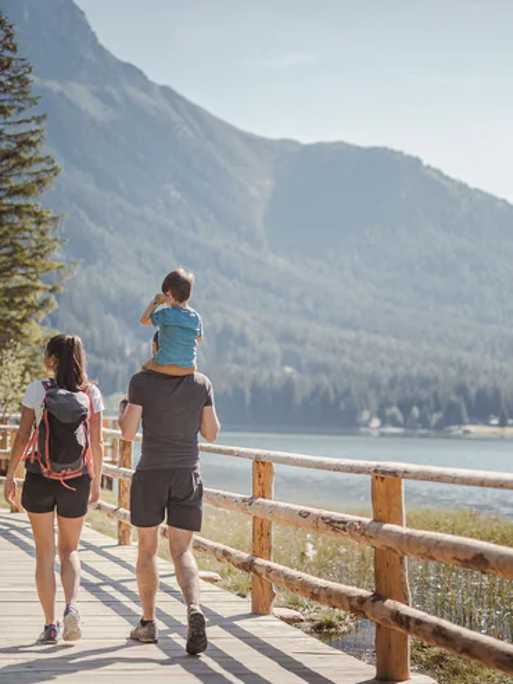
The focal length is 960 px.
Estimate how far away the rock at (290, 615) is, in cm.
776.2
